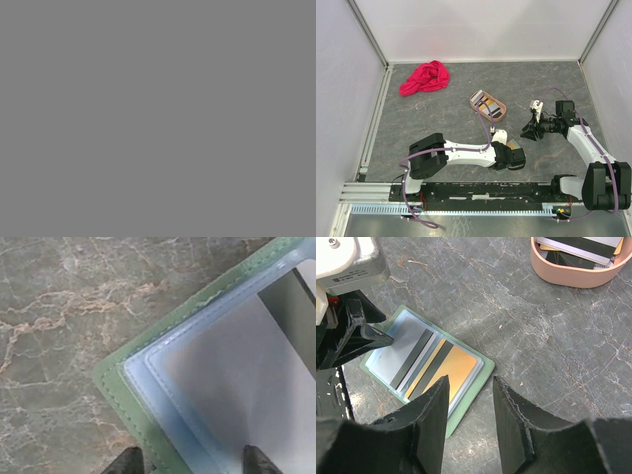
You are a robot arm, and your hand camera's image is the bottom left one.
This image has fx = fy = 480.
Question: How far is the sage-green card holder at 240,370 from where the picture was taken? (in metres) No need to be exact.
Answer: 0.14 m

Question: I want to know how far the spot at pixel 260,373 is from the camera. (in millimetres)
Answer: 139 mm

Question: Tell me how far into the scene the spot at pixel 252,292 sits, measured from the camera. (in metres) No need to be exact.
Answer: 0.14 m

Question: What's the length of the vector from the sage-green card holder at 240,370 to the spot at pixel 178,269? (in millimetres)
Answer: 36 mm

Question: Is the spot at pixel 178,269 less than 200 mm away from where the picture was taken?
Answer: Yep

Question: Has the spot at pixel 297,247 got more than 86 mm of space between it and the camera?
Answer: Yep

